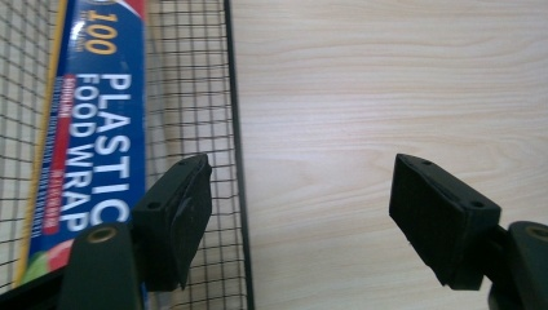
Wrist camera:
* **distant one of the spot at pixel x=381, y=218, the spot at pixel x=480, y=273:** The spot at pixel x=381, y=218
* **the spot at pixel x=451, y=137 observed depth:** 11 inches
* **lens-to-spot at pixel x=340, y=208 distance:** 10 inches
